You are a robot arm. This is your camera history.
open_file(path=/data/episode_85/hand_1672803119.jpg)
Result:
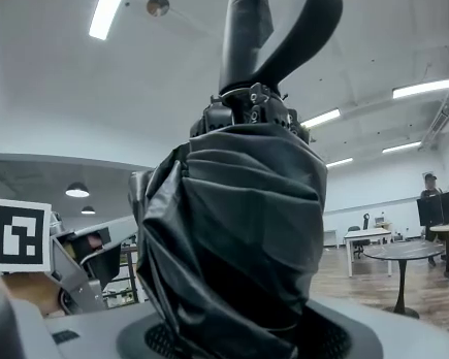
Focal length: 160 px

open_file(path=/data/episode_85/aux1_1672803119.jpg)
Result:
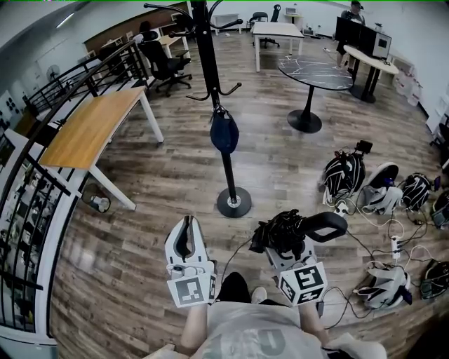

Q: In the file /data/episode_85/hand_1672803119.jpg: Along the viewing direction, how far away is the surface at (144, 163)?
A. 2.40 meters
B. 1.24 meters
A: A. 2.40 meters
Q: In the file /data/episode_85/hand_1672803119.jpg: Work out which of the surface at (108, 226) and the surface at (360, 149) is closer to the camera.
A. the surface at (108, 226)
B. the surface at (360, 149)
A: A. the surface at (108, 226)
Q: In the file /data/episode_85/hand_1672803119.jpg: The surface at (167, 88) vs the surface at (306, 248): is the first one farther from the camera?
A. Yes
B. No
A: A. Yes
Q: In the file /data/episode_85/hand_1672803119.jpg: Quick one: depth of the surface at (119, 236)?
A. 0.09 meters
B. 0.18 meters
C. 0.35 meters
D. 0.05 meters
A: B. 0.18 meters
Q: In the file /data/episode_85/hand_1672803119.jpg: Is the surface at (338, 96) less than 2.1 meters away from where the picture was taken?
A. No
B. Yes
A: A. No
